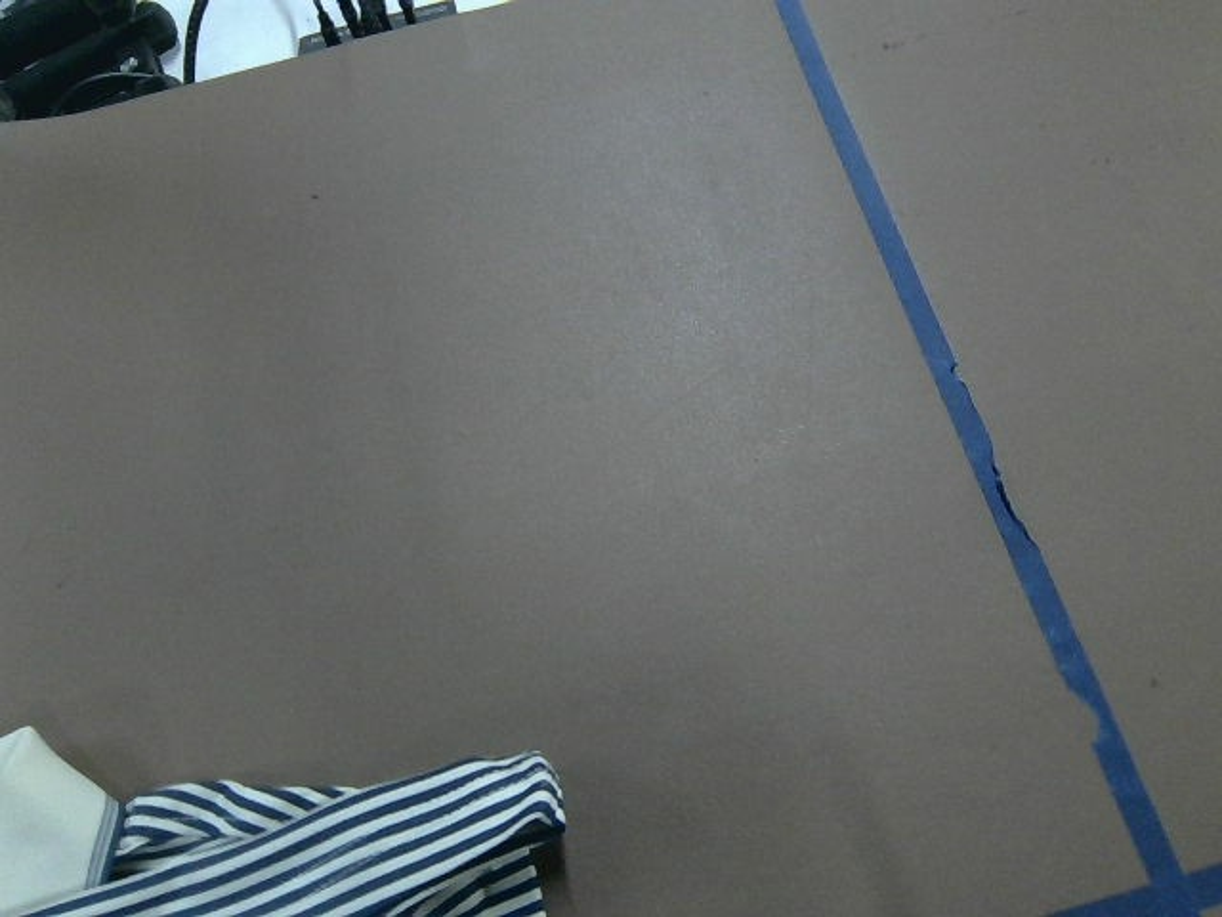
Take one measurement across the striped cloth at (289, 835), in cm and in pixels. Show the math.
Physical size ≈ 13.8 cm
Edge pixels: (117, 835), (558, 835)
Apparent size = 558 - 117 = 441 px
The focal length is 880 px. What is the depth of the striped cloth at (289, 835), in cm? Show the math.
Distance = focal length * physical size / apparent size = 880 * 13.8 / 441 = 27.5 cm
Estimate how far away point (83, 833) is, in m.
0.270
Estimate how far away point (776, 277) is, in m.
0.337
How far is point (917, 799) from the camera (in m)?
0.269
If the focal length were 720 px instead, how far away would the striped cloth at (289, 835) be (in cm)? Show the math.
Distance = focal length * physical size / apparent size = 720 * 13.8 / 441 = 22.5 cm
